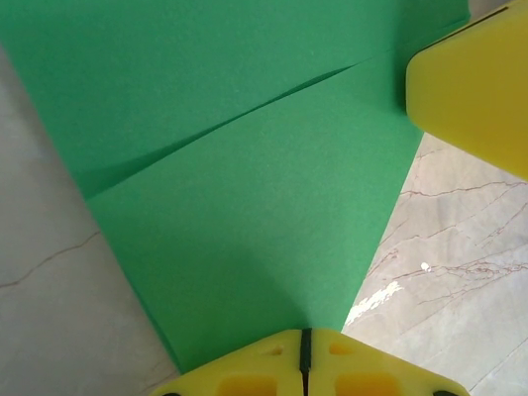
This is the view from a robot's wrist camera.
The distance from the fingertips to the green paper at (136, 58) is 2.8 inches.
